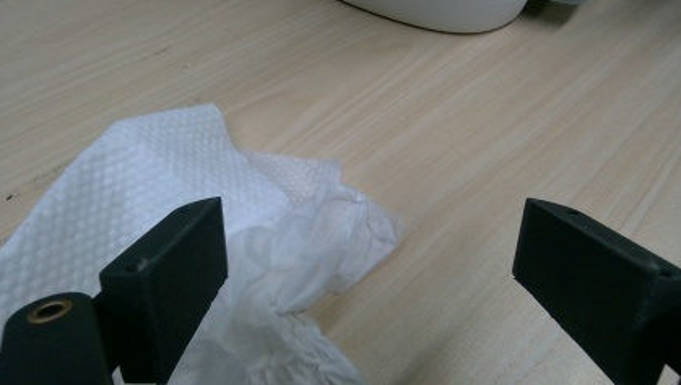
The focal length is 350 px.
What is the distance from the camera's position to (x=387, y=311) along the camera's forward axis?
0.136m

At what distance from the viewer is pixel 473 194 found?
0.537 ft

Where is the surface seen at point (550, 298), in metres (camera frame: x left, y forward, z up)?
(-0.050, 0.084, -0.025)

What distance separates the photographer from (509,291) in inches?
5.46

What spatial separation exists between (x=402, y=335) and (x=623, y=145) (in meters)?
0.150

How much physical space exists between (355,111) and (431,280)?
101 millimetres

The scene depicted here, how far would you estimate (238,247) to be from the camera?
12.9 cm

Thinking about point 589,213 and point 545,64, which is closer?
point 589,213

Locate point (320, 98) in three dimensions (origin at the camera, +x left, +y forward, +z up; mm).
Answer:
(11, 201, 54)

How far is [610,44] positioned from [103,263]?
0.297 metres

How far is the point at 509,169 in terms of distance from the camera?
0.561 ft

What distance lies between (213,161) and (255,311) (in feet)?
0.223

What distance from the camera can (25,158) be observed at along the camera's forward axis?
18.2 cm

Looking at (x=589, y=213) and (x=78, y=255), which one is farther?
(x=589, y=213)

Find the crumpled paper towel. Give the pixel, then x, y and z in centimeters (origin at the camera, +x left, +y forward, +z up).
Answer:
(264, 241), at (2.9, 13.2, -1.8)

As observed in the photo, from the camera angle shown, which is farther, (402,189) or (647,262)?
(402,189)

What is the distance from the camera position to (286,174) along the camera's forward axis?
17.0 cm

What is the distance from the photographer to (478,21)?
22.2 cm
